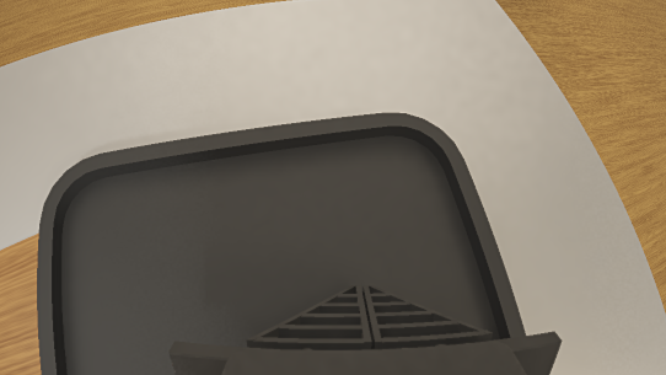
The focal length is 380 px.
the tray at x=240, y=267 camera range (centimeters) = 14.5
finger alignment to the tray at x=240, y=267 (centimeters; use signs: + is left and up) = [4.7, 0.6]
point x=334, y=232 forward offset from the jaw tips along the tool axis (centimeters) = 2.1
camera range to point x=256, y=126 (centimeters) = 18.1
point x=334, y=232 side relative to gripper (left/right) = left
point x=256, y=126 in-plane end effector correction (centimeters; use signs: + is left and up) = [4.8, 5.5]
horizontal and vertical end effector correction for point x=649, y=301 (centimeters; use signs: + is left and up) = [-17.4, -3.3]
